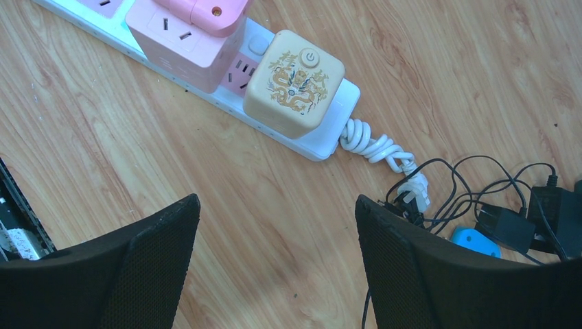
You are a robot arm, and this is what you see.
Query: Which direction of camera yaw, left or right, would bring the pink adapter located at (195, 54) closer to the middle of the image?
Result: Left.
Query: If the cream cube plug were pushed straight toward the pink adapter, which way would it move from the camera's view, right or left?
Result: Left.
